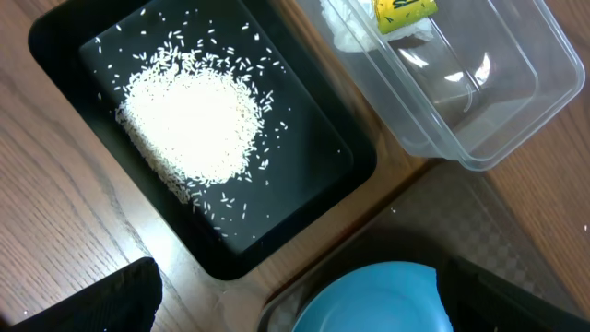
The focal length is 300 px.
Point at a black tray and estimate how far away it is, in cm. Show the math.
Position in the image: (323, 161)
Endpoints: (121, 164), (288, 31)
Apparent size = √((288 - 121)² + (164 - 31)²) = 213 px
Physical size ≈ 20.4 cm
Depth = focal length · physical size / apparent size = 300 · 20.4 / 213 = 28.7 cm
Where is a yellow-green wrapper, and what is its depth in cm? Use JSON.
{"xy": [398, 13], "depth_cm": 27.8}
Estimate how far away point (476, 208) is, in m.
0.333
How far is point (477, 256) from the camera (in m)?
0.333
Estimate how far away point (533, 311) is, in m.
0.061
